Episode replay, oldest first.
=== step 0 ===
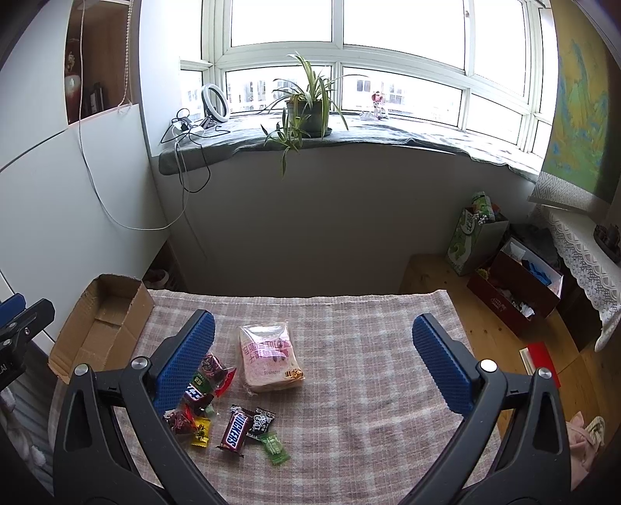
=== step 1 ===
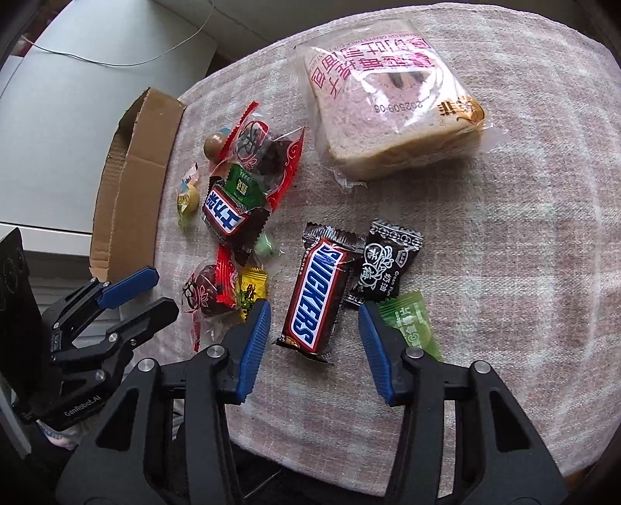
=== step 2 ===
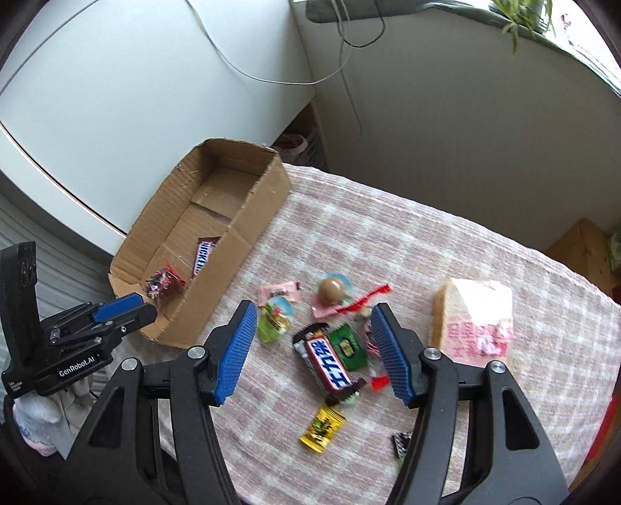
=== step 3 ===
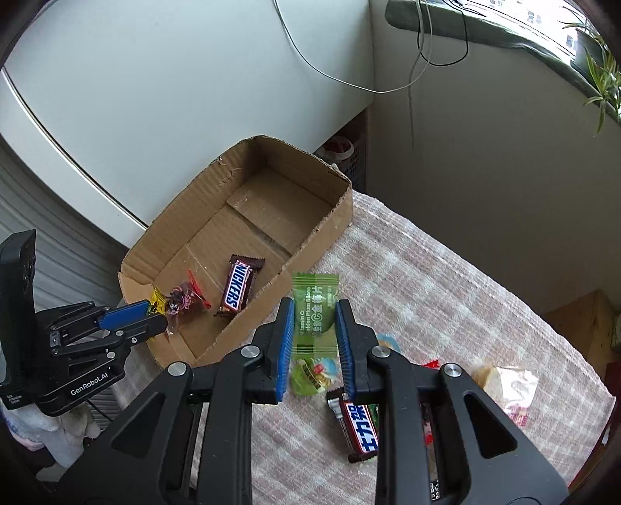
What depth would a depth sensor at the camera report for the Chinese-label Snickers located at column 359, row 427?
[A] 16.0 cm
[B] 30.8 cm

A

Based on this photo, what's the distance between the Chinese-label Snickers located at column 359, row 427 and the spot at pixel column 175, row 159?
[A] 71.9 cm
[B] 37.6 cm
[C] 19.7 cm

B

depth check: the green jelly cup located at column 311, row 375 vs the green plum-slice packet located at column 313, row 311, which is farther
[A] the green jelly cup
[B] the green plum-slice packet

A

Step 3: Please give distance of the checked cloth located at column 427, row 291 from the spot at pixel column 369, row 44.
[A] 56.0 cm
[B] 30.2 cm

A

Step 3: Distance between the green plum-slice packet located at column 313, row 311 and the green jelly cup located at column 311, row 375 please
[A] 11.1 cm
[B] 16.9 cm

A

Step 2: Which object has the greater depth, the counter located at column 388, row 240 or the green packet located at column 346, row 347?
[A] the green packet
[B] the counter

B

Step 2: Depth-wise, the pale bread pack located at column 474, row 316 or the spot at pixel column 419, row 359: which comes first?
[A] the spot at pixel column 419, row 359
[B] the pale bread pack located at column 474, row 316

A

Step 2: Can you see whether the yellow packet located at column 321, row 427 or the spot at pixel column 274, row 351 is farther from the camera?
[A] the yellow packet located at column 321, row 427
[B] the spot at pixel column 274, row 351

B

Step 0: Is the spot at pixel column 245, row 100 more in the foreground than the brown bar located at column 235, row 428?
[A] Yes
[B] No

B

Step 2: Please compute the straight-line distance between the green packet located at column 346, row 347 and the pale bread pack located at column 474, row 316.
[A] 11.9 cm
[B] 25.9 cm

A

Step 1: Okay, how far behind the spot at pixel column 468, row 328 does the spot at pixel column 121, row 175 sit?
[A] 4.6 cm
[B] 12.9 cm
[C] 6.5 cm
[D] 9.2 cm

D

